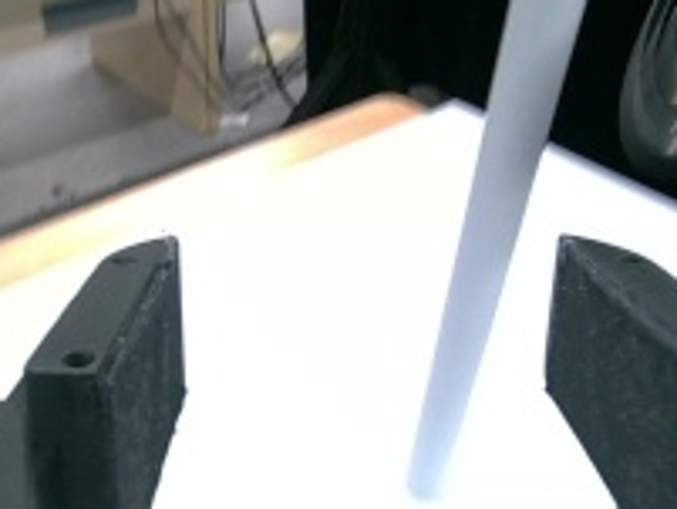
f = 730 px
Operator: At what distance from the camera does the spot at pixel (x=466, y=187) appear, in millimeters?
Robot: roughly 565 mm
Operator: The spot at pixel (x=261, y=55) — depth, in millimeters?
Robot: roughly 2184 mm
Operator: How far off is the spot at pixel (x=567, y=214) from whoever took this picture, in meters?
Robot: roughly 0.544 m
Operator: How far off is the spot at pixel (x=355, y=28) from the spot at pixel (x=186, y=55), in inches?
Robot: roughly 22.5 in
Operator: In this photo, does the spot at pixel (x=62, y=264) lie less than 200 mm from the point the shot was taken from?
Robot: no
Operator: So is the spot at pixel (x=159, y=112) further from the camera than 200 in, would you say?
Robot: no
